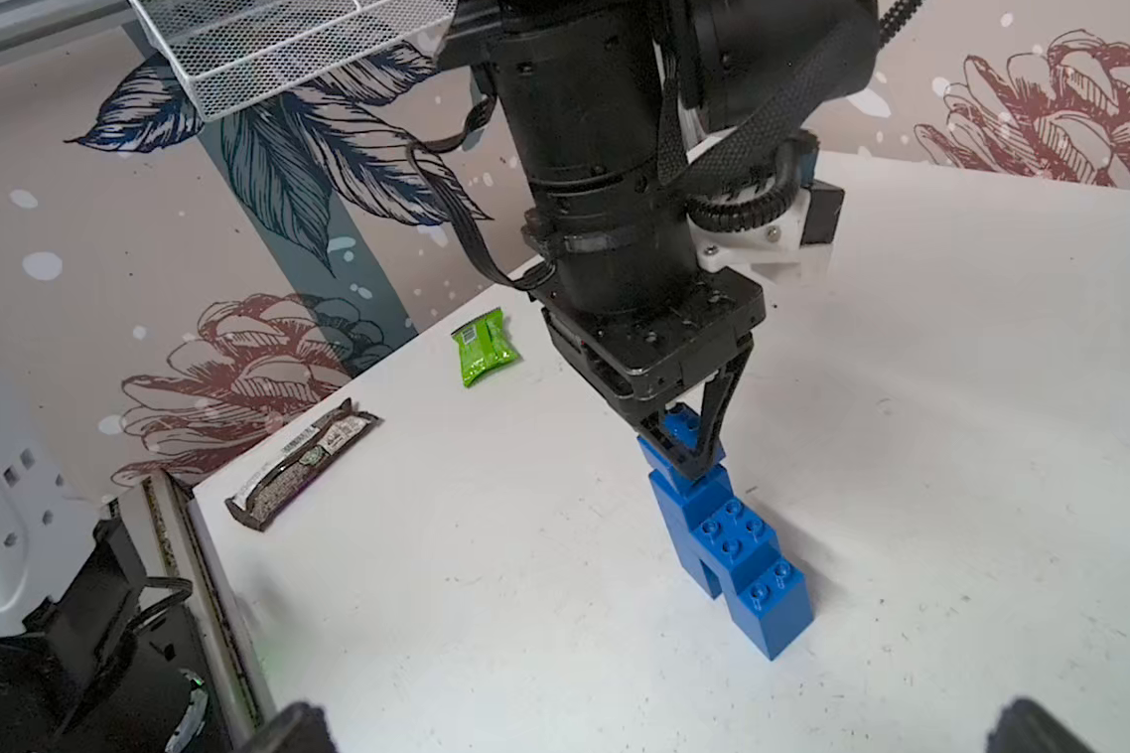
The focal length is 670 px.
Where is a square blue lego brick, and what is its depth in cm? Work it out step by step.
Pixel: (775, 606)
Endpoints: (746, 633), (804, 579)
Apparent span = sqrt((804 - 746)^2 + (633 - 579)^2) = 79 px
Real span ≈ 3.8 cm
Depth = focal length * real span / apparent span = 670 * 3.8 / 79 = 32.2 cm
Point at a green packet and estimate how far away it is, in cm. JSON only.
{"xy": [483, 333], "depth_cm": 64.7}
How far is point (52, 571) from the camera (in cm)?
31.7
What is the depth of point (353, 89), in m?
0.673
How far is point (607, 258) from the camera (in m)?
0.247
